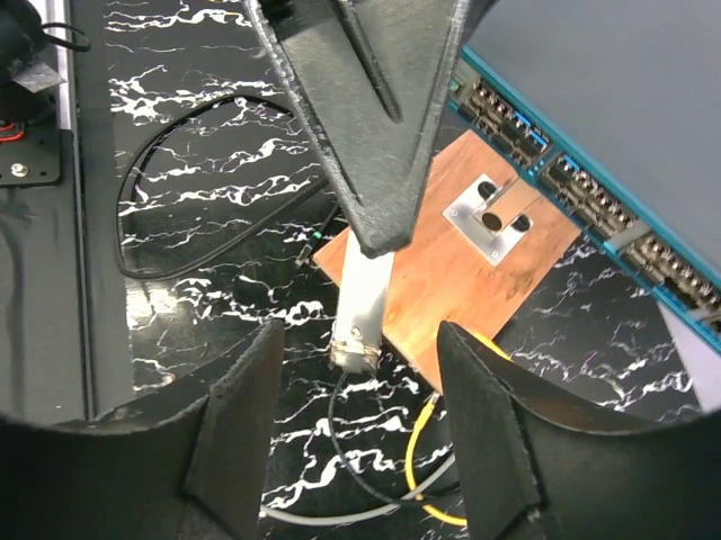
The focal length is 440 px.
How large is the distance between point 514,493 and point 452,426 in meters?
0.05

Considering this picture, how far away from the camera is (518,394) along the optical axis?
0.09 meters

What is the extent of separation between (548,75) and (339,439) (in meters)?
0.39

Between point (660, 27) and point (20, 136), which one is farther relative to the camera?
point (20, 136)

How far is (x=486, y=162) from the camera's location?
2.069 ft

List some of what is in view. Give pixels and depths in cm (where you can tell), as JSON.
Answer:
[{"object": "grey cable", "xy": [339, 519]}, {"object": "yellow cable", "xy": [410, 453]}, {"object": "plug", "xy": [366, 297], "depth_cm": 12.9}, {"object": "small metal plate", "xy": [490, 215], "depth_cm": 52.2}, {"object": "wooden board", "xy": [451, 282], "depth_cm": 55.1}, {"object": "looping black cable", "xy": [121, 214]}]

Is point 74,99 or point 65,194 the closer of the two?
point 65,194

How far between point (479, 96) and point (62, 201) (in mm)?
445

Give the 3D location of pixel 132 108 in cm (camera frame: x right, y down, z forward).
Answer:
(-28.1, -20.1, 52.9)

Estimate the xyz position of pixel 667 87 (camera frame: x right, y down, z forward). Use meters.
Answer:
(0.203, -0.126, 0.293)

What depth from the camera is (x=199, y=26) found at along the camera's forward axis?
1.947 feet

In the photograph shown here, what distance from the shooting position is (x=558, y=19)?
0.951ft

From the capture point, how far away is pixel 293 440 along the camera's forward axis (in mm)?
456

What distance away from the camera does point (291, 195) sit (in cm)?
54.7

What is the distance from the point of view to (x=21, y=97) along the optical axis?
0.44 m

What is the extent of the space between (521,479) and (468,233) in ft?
1.73

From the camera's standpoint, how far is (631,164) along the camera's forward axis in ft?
0.84

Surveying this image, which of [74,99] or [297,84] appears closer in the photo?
[297,84]
